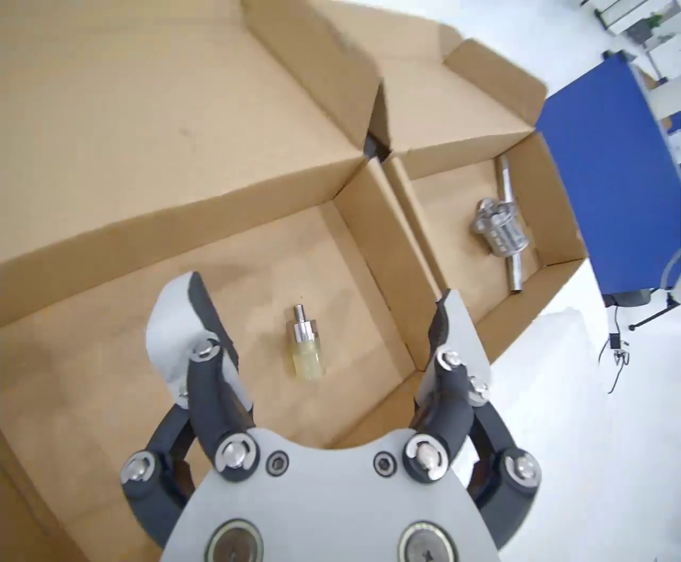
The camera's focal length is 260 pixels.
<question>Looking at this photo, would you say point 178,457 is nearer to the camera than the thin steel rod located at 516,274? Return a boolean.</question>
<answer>true</answer>
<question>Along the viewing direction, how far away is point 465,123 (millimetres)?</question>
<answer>289 millimetres</answer>
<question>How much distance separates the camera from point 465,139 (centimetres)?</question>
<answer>27.2 centimetres</answer>
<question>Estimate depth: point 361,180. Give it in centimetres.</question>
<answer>21.7 centimetres</answer>
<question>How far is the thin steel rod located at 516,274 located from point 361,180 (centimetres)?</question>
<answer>29.4 centimetres</answer>
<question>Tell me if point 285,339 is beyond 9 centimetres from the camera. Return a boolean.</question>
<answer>true</answer>
